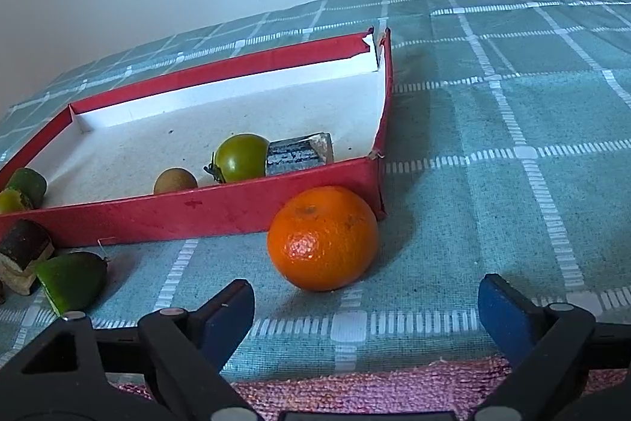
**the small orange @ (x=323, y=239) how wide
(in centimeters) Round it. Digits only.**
4

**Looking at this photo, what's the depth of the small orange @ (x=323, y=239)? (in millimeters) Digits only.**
167

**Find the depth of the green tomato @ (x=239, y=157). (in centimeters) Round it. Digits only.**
23

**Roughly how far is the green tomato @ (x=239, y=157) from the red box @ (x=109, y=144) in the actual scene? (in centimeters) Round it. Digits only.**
20

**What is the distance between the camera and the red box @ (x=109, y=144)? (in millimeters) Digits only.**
350

